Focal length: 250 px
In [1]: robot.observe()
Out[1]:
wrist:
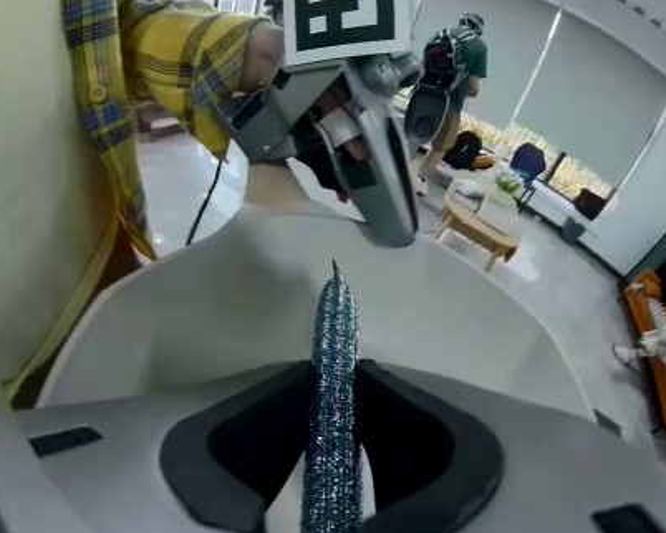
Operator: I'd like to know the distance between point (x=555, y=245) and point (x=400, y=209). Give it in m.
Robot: ~3.28 meters
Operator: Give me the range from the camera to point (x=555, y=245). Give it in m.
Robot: ~2.29 meters
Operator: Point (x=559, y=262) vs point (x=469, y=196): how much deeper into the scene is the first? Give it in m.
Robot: ~0.79 meters
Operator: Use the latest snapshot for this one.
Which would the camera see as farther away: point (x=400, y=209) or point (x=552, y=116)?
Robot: point (x=552, y=116)
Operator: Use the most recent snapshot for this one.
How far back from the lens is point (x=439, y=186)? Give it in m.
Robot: ~2.51 meters
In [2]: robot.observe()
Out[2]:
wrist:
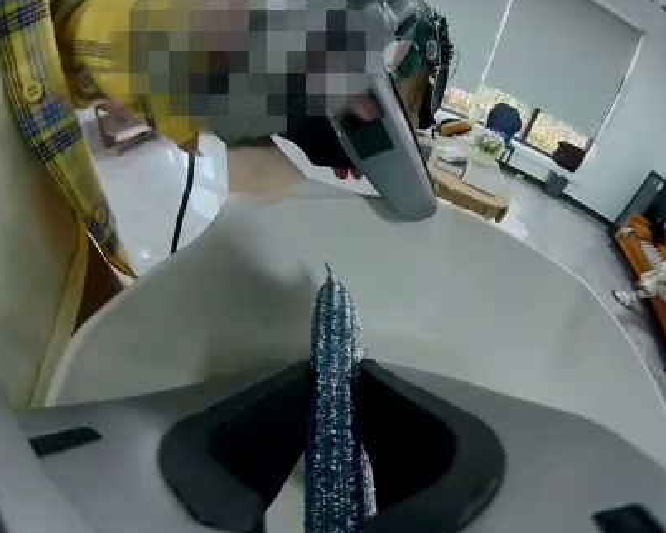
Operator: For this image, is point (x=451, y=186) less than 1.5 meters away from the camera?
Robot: yes
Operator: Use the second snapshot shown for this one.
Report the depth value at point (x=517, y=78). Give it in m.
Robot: ~2.07 meters
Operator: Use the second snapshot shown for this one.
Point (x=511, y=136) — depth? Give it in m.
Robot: ~2.38 meters
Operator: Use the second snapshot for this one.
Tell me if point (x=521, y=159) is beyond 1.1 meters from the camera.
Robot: yes
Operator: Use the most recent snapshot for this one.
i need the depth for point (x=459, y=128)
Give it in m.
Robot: ~2.45 meters
